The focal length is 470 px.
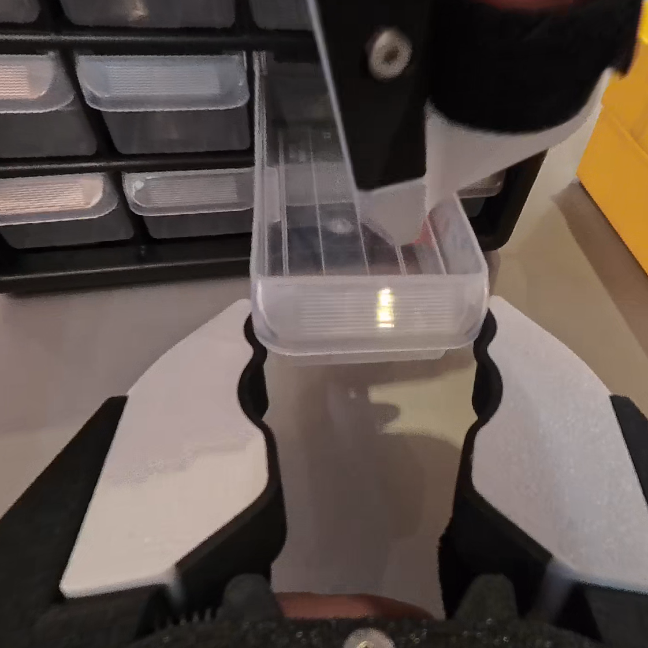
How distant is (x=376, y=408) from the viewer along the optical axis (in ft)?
0.675

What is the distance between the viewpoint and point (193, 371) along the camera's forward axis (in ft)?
0.327

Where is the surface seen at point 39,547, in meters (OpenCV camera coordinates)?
(-0.038, 0.031, 0.068)

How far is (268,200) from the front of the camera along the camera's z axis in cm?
13.7

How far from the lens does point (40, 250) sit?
0.771ft

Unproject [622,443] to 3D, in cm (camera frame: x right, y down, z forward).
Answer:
(5.2, 2.1, 7.3)

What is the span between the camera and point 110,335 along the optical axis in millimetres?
229

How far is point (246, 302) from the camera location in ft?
0.404

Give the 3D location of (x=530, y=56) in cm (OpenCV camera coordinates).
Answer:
(3.1, -3.9, 6.7)

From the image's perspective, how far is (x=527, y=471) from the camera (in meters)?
0.070

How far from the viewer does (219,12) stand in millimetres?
165

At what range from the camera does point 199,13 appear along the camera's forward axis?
0.165m
